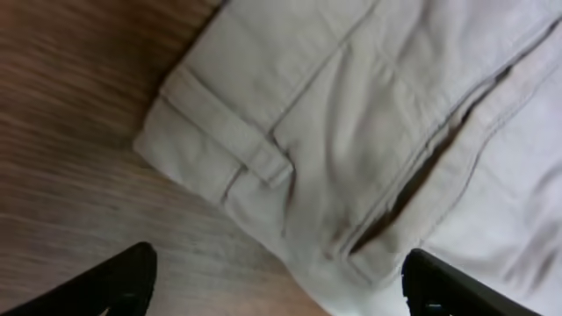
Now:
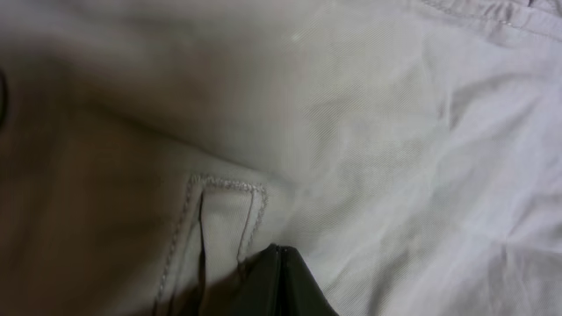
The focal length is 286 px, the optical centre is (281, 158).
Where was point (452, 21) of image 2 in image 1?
out of view
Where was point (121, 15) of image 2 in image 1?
out of view
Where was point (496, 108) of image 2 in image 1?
out of view
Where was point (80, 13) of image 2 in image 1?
out of view
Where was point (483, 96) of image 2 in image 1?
out of view
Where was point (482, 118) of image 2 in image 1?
out of view
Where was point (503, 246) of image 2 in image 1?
out of view
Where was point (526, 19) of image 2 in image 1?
out of view
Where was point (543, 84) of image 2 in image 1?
out of view
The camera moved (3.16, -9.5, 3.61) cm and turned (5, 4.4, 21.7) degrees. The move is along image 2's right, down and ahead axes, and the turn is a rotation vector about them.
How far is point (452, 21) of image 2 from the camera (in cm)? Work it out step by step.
In image 1: out of view, so can't triangulate
Estimated depth ≈ 13.3 cm
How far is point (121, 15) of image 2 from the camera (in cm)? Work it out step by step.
In image 1: out of view, so can't triangulate
Estimated depth ≈ 8.3 cm
